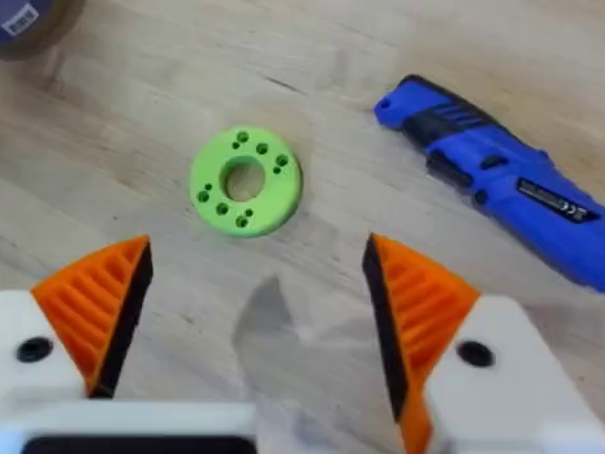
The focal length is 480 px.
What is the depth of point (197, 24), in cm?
43.4
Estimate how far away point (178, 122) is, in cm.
42.1
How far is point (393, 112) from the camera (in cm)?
35.0
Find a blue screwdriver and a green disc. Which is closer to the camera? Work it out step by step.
Blue screwdriver: pixel (578, 234), depth: about 29.6 cm
Green disc: pixel (245, 145), depth: about 38.2 cm
Comparison: 29.6 < 38.2
Closer to the camera: blue screwdriver
